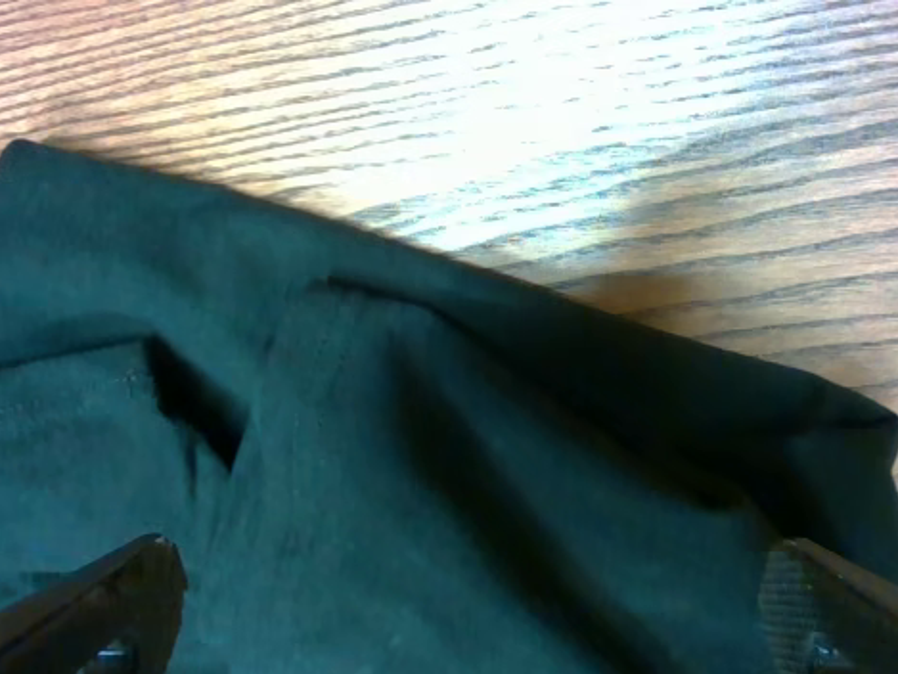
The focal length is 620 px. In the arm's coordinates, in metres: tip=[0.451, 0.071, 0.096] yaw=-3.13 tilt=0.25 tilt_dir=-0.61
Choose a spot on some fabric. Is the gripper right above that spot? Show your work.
Fabric: pixel (473, 481)
Where the gripper would land: (537, 379)
Error right in the picture ≈ -0.014 m
Error up in the picture ≈ -0.025 m
Picture right, in the arm's axes = (cos(yaw), sin(yaw)) = (cos(-3.13), sin(-3.13)) = (-1.000, -0.012)
Picture up, in the arm's axes = (-sin(yaw), cos(yaw)) = (0.012, -1.000)
Move = error right × picture right + error up × picture up = -0.014 × (-1.000, -0.012) + (-0.025) × (0.012, -1.000) = (0.014, 0.025) m
New position = tip + move = (0.451, 0.071) + (0.014, 0.025) = (0.465, 0.096) m
Distance to move = √(0.014² + 0.025²) = 0.029 m
Lined up (within 0.02 m)? 0.029 ≥ 0.02, so no
